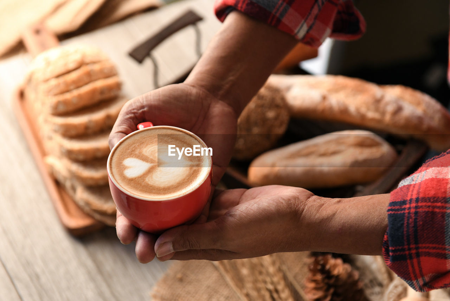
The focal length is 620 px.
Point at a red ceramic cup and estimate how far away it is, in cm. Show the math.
Pixel: (160, 208)
Opposite edges: (111, 194), (203, 207)
Size in the image = sqrt((203 - 111)^2 + (207 - 194)^2) = 93 px
Real size: about 7.8 cm
Distance from the camera = focal length * real size / size in the image = 620 * 7.8 / 93 = 52.0 cm
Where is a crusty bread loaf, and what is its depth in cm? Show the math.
Pixel: (76, 121)
Opposite edges: (64, 46), (95, 218)
Size in the image = sqrt((95 - 64)^2 + (218 - 46)^2) = 175 px
Real size: about 22.0 cm
Distance from the camera = focal length * real size / size in the image = 620 * 22.0 / 175 = 77.9 cm
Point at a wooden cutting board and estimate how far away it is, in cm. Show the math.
Pixel: (36, 146)
Opposite edges: (23, 33), (70, 233)
Size in the image = sqrt((70 - 23)^2 + (233 - 33)^2) = 205 px
Real size: about 26.8 cm
Distance from the camera = focal length * real size / size in the image = 620 * 26.8 / 205 = 81.1 cm
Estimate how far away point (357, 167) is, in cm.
79.4
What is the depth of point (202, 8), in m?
1.03
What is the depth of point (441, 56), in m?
1.07
